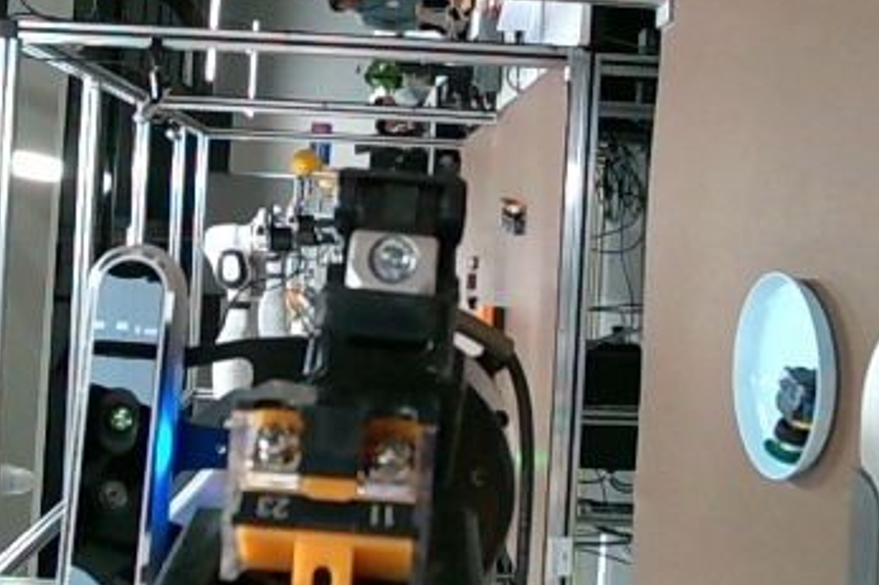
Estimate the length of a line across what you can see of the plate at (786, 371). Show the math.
True size ≈ 17.6 cm
Opposite edges: (785, 277), (785, 477)
Apparent size = 477 − 277 = 200 px
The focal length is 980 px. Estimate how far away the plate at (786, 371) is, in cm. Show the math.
Depth = focal length × true size ÷ apparent size = 980 × 17.6 ÷ 200 = 86.2 cm
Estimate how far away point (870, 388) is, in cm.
44.6
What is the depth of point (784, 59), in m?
0.954
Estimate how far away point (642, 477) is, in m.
1.354
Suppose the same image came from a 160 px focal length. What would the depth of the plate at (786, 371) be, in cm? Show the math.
Depth = focal length × true size ÷ apparent size = 160 × 17.6 ÷ 200 = 14.1 cm
